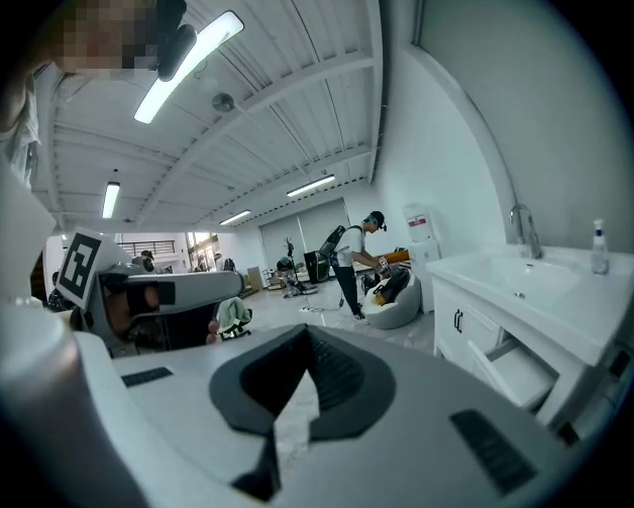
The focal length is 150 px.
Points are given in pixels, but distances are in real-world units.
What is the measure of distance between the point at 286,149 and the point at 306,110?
0.85m

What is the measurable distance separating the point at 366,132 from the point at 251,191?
2798 mm

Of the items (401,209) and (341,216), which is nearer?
(401,209)

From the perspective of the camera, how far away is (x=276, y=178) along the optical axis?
10.375 ft

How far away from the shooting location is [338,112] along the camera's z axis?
1.67m

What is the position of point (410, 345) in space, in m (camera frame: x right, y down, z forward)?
(0.861, 0.848, 1.168)

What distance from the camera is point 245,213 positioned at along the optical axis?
3731 millimetres

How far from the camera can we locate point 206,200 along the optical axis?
2.99m

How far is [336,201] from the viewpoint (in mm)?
4101

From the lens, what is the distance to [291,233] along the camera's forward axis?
13.915ft

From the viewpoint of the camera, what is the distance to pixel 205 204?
3158 mm

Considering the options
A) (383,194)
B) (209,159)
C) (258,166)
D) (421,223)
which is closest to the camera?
(421,223)

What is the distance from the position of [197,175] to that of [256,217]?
2232 mm

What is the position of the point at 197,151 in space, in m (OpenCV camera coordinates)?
(-1.495, -1.275, 1.368)

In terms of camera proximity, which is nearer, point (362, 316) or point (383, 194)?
point (362, 316)

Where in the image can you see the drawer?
(519, 375)

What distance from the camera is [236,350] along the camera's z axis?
2.57 inches

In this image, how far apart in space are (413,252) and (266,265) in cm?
379.8
